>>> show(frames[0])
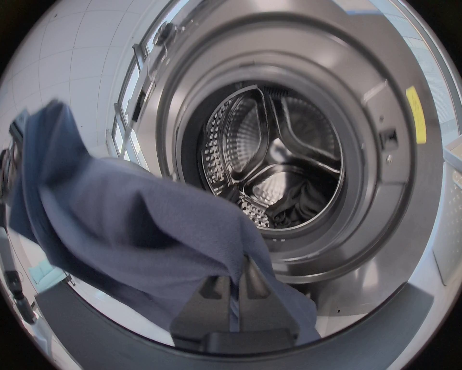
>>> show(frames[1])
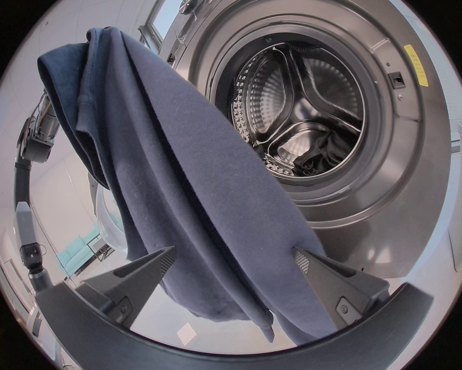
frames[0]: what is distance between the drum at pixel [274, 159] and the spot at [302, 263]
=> approximately 33.1 centimeters
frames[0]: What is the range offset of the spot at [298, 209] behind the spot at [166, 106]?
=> approximately 4.5 centimeters
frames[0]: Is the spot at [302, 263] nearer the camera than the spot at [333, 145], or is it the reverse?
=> the spot at [302, 263]
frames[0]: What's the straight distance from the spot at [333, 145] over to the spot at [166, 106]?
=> approximately 46.3 centimeters
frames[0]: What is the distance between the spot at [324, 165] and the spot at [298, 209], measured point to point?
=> approximately 21.1 centimeters
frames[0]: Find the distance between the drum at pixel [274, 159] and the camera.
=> approximately 41.9 centimeters
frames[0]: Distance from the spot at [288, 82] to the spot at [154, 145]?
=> approximately 32.7 centimeters
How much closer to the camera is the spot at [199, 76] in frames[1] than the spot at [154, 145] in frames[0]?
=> 6.5 centimeters
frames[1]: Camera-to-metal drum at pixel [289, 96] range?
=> approximately 35.3 centimeters
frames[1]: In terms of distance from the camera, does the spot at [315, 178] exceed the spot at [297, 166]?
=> no
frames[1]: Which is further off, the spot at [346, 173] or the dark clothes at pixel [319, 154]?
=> the dark clothes at pixel [319, 154]
